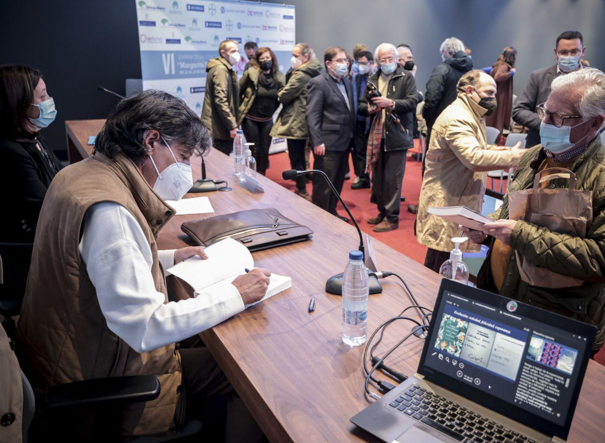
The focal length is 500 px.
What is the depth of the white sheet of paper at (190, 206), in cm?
251.2
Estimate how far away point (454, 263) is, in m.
1.622
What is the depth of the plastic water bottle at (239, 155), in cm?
321.7
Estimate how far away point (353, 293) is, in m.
1.377
